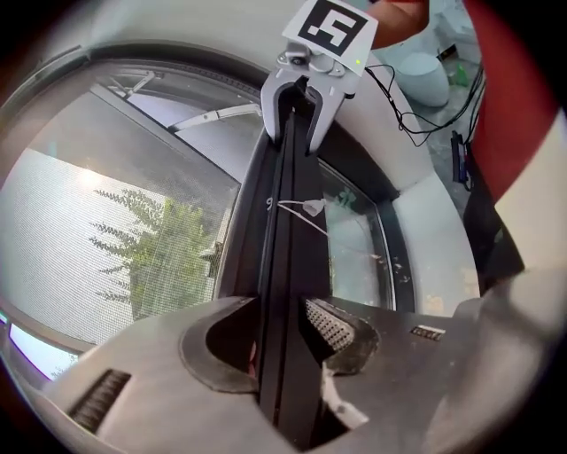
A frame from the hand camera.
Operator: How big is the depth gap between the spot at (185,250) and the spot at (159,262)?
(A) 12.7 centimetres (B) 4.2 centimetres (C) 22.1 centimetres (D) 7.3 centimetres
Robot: D
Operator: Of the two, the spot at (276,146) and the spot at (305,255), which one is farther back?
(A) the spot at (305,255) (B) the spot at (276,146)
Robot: B
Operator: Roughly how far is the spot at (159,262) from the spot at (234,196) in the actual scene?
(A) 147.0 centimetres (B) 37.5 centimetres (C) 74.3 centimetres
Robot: B
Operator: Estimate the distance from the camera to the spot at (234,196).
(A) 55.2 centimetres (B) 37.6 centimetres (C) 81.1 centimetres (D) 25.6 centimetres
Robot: A
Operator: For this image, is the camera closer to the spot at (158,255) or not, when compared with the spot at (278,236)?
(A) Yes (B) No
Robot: B
